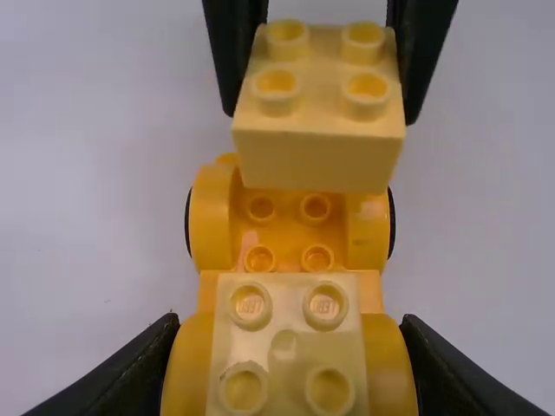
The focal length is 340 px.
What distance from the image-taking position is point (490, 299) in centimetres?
11.0

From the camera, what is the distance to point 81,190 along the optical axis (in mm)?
138

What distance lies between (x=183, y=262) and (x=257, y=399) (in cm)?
6.6

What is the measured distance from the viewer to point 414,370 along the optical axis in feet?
0.258

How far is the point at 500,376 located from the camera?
0.099 metres

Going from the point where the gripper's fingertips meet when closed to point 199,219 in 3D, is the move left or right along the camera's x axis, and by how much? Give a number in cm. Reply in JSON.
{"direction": "left", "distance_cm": 2.3}

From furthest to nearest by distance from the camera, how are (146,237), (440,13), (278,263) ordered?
1. (146,237)
2. (278,263)
3. (440,13)

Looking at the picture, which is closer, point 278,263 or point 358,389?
point 358,389

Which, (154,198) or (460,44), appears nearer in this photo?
(154,198)

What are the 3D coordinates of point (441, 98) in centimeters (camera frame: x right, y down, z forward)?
(7.1, -5.1, 15.2)

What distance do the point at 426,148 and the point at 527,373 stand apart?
8.5cm

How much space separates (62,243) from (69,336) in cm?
3.6

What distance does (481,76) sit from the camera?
157 mm

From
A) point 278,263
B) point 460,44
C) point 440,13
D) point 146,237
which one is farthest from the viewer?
point 460,44

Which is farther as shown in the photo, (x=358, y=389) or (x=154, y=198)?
(x=154, y=198)

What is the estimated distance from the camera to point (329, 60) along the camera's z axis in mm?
70

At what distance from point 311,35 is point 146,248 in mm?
92

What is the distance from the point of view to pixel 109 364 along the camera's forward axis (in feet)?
0.212

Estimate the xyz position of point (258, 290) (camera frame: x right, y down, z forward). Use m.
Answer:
(-0.006, 0.018, 0.075)

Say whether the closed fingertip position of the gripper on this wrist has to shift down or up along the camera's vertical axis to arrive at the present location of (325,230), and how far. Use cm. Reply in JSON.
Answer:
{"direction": "up", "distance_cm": 2.9}

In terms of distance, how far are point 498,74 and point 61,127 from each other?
205 mm

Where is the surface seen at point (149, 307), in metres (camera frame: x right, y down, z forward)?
(-0.046, 0.032, 0.114)

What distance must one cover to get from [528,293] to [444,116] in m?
0.078

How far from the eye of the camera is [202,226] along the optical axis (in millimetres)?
92

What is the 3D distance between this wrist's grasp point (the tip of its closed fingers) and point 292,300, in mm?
25

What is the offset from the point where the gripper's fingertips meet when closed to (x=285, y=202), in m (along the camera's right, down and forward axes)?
(0.000, -0.037, 0.005)

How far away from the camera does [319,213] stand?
0.099 meters
